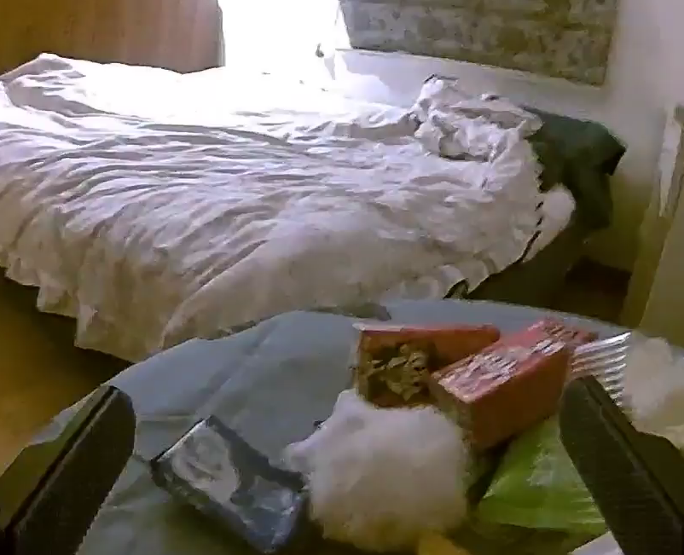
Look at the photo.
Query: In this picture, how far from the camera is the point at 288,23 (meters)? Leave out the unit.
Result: 2.42
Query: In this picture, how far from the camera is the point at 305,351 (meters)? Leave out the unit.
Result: 0.35
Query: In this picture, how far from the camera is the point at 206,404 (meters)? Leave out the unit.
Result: 0.29
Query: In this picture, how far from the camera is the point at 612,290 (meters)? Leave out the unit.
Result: 1.74
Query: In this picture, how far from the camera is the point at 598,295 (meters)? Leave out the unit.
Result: 1.70
